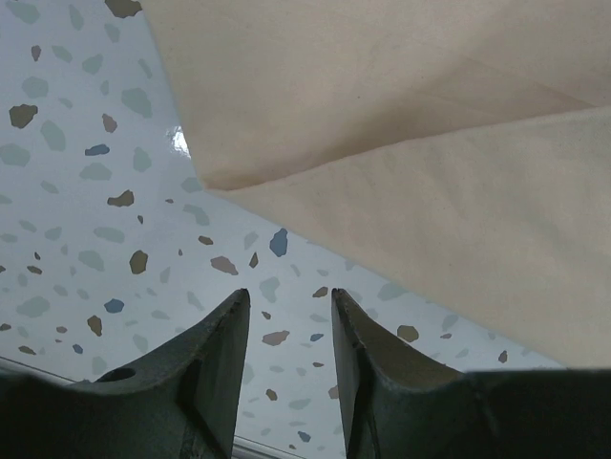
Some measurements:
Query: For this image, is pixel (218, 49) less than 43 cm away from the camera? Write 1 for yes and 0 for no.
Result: 1
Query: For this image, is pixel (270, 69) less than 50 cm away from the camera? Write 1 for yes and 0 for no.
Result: 1
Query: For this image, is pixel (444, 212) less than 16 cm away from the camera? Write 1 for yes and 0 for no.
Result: 0
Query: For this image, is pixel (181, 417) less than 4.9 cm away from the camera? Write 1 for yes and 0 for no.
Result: 0
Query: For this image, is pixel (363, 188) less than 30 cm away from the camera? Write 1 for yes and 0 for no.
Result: 1
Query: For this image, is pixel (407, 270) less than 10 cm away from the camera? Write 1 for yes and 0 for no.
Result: 0
